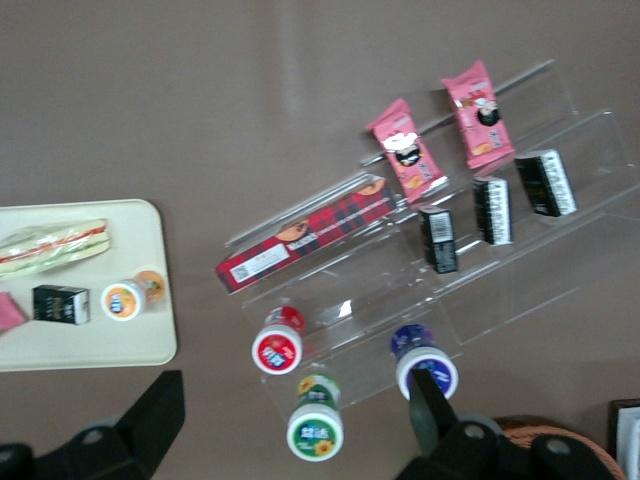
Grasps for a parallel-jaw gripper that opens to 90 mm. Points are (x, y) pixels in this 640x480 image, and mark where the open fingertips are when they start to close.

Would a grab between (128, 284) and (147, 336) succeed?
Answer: No

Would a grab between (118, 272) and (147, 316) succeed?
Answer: Yes

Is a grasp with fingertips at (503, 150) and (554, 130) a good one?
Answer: No

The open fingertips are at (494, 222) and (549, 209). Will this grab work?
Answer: No

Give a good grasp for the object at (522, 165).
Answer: [[542, 146], [545, 223]]

